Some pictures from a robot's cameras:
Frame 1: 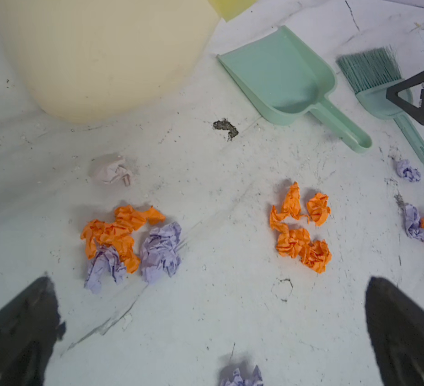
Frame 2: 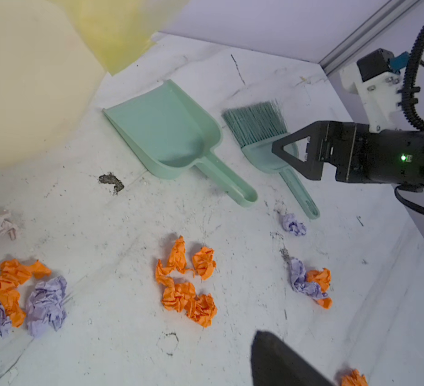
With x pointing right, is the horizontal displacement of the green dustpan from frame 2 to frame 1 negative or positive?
positive
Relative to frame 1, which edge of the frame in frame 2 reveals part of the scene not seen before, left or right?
right
